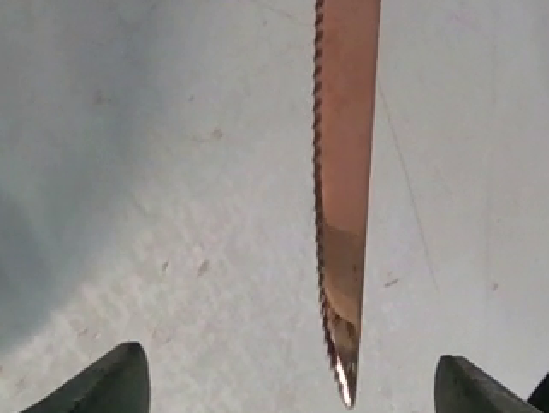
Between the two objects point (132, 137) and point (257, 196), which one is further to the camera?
point (257, 196)

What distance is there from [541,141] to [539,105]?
15mm

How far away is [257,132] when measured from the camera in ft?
0.62

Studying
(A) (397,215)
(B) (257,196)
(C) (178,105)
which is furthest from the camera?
(A) (397,215)

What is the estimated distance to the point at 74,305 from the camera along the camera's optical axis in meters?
0.16

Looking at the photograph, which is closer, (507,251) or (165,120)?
(165,120)

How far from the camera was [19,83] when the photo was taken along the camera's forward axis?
147 millimetres

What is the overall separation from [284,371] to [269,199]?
5.1 centimetres

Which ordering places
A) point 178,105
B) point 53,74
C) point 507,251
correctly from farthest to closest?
point 507,251 → point 178,105 → point 53,74

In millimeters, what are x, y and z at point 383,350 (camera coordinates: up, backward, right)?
(-48, -239, 36)

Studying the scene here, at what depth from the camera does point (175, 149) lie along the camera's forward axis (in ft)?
0.57

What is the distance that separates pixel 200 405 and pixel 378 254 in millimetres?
74

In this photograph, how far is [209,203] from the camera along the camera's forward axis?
7.16 inches

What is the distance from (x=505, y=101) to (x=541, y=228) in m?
0.06

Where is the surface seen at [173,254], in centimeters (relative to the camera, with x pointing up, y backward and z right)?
(-1.2, -17.7, -2.4)

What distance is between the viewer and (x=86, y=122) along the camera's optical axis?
157 mm

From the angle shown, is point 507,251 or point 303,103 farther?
point 507,251

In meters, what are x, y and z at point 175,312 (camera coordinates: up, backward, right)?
(-0.026, -0.180, -0.024)

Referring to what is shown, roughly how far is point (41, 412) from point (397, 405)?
6.61 inches

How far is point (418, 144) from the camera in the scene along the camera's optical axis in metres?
0.23

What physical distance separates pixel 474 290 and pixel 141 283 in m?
0.14

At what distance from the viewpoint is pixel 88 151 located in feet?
0.52

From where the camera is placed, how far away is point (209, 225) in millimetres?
183
